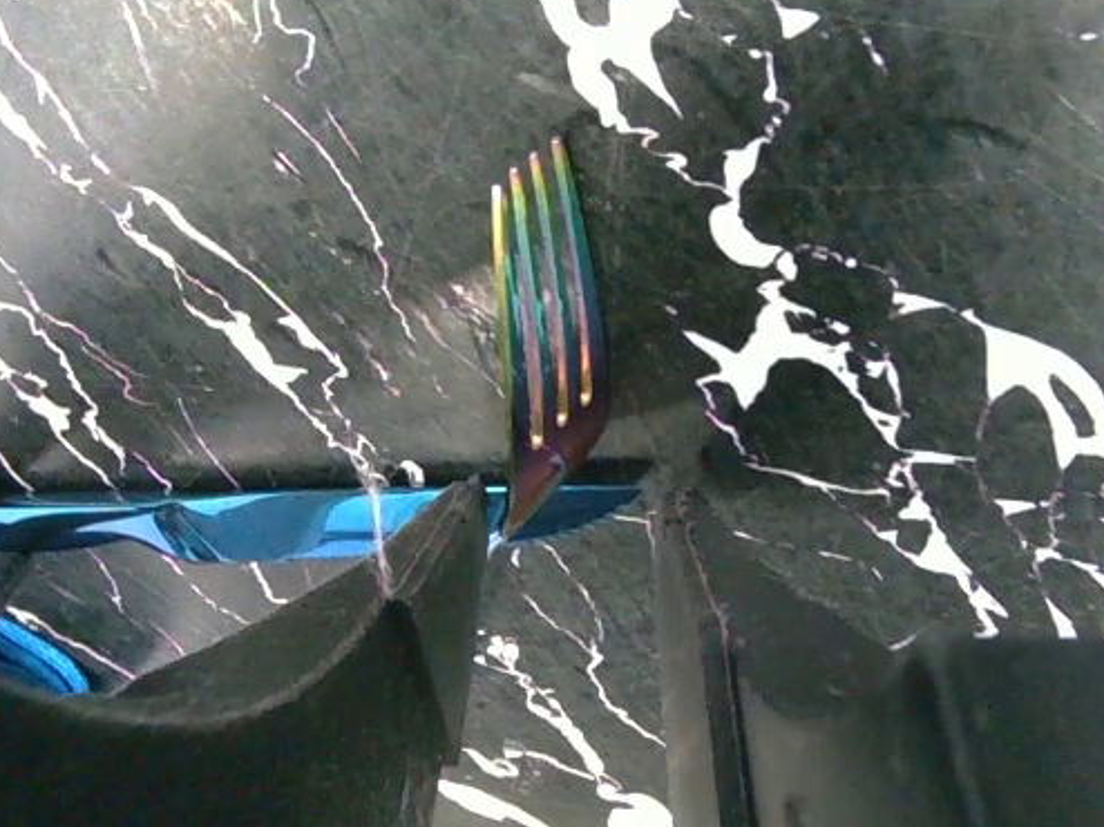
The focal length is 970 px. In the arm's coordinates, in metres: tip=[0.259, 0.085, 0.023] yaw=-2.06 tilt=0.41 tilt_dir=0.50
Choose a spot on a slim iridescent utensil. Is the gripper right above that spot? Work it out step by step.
Slim iridescent utensil: pixel (555, 374)
Spot straight below the gripper: (570, 490)
Offset right in the picture ≈ -0.001 m
Offset up in the picture ≈ 0.022 m
Picture right, in the arm's axes = (cos(yaw), sin(yaw)) = (cos(-2.06), sin(-2.06)) = (-0.470, -0.883)
Picture up, in the arm's axes = (-sin(yaw), cos(yaw)) = (0.883, -0.470)
Move = offset right × picture right + offset up × picture up = -0.001 × (-0.470, -0.883) + 0.022 × (0.883, -0.470) = (0.020, -0.009) m
New position = tip + move = (0.259, 0.085) + (0.020, -0.009) = (0.279, 0.076) m
Length of the move = √(0.020² + (-0.009)²) = 0.022 m
Lined up (within 0.02 m)? 0.022 ≥ 0.02, so no
